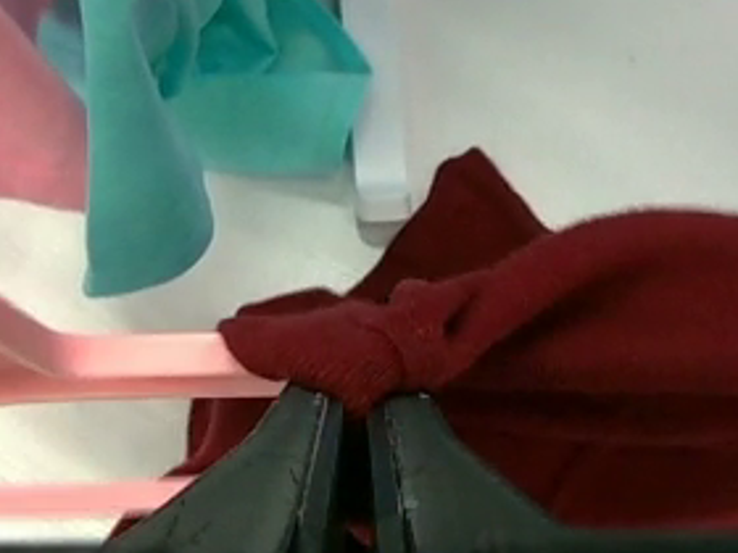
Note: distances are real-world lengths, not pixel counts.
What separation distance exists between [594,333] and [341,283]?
16.13 inches

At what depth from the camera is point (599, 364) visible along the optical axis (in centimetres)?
16.4

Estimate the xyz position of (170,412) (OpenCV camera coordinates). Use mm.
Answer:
(-104, 71, 545)

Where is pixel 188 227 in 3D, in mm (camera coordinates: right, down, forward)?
(-74, -20, 424)

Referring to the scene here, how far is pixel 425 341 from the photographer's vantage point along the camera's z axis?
5.61 inches

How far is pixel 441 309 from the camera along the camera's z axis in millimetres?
150

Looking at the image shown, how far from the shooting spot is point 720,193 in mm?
596

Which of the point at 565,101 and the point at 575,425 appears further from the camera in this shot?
the point at 565,101

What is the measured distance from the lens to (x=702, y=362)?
0.17 metres

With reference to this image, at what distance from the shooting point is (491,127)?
1.985 ft

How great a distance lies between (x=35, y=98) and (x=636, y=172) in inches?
14.23

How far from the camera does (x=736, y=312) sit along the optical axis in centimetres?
16.9

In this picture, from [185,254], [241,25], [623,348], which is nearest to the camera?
[623,348]

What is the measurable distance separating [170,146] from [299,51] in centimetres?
22.2

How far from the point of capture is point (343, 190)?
58.9cm

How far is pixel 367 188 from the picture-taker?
1.860ft

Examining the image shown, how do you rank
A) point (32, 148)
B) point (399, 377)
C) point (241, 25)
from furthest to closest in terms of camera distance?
1. point (241, 25)
2. point (32, 148)
3. point (399, 377)

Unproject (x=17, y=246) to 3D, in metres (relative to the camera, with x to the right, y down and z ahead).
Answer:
(-0.195, -0.017, 0.571)

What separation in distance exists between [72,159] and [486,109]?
11.50 inches

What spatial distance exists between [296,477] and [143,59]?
273 mm

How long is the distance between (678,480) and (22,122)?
0.894ft

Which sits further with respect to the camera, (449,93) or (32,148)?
(449,93)

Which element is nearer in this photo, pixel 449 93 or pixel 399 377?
pixel 399 377
